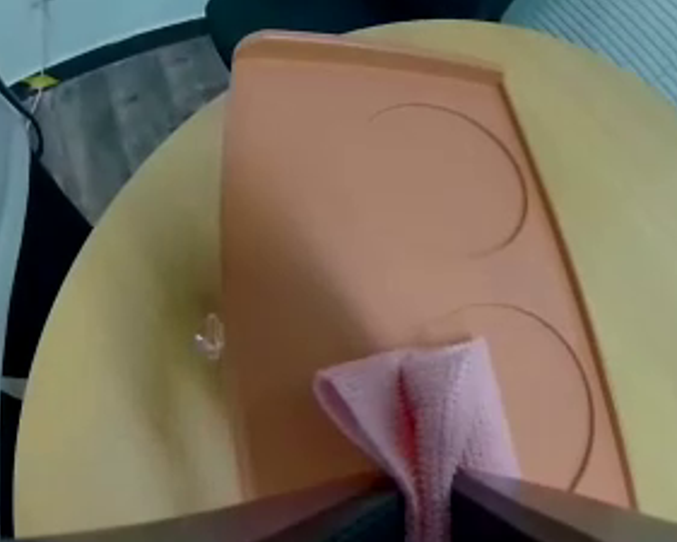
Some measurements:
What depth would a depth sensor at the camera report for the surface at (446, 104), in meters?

0.171

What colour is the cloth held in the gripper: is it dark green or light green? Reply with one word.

Pink

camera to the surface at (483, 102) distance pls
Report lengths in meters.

0.175

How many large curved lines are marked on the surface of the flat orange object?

There are two large curved lines on it.

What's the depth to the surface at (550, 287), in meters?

0.135

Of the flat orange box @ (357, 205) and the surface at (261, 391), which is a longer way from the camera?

flat orange box @ (357, 205)

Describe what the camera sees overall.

A gripper holds a folded cloth over a flat, tray-like orange object with curved lines on its surface. The object rests on a rounded, light yellowish tabletop, with a small clear item beside it. Grey wood-look flooring is visible in the background.

